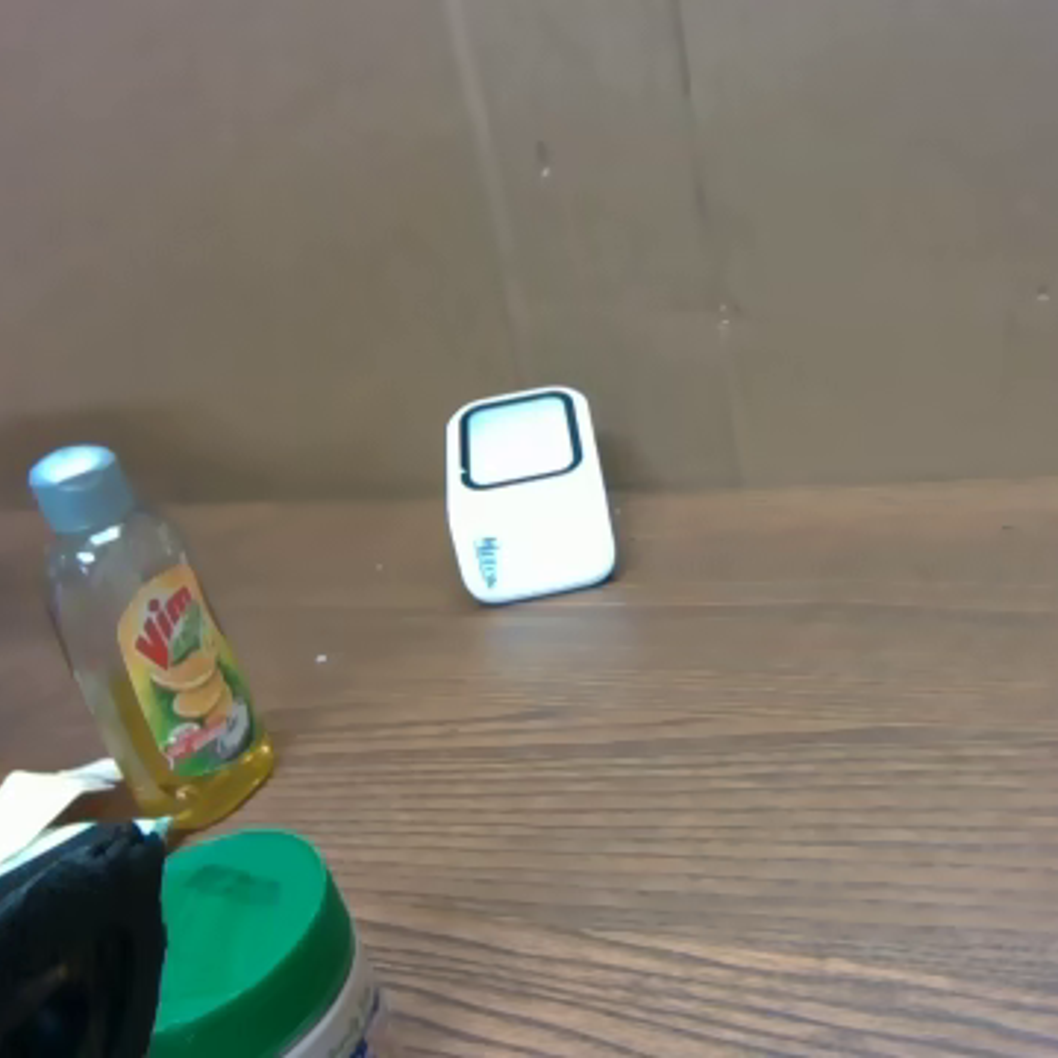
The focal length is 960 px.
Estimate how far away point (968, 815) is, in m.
0.348
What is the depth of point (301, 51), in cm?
61.6
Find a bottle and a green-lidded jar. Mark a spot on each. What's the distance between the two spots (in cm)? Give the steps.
Bottle: pixel (139, 633), depth ≈ 37.5 cm
Green-lidded jar: pixel (271, 994), depth ≈ 22.6 cm
Offset across the image ≈ 13.3 cm
Depth offset = 37.5 - 22.6 = 14.9 cm
Distance = √(offset across the image² + depth offset²) = √(13.3² + 14.9²) = 20.0 cm
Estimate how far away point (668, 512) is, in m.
0.635
